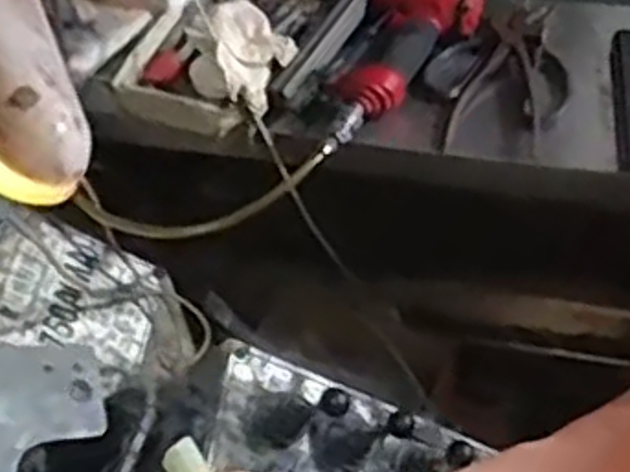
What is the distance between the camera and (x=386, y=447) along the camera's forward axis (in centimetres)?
85.3

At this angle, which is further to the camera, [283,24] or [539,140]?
[283,24]

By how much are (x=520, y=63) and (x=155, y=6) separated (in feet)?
1.22

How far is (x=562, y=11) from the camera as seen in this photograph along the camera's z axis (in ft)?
3.44

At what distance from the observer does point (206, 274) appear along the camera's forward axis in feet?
5.57

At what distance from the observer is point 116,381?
3.417ft

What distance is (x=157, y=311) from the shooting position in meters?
1.12

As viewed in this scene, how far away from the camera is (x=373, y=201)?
140.6cm

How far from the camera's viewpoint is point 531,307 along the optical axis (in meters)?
1.53

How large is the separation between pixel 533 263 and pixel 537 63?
0.53m

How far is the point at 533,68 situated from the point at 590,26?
98mm

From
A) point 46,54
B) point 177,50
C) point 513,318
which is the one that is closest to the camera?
point 46,54

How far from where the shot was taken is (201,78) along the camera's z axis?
102.5 cm

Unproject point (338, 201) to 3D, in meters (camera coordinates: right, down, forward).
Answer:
(0.033, -0.047, 1.400)

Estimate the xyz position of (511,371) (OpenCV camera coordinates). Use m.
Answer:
(0.304, 0.211, 1.572)

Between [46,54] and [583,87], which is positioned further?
[583,87]

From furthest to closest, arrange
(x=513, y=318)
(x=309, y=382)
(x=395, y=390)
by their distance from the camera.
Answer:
1. (x=513, y=318)
2. (x=395, y=390)
3. (x=309, y=382)

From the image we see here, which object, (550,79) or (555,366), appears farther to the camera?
(555,366)

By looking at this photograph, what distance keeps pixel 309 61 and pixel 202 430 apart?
41.9 cm

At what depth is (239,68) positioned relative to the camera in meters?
0.99

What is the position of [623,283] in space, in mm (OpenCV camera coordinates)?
(447, 69, 1457)

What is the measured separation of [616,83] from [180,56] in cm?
43.0

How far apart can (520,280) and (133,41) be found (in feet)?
2.27
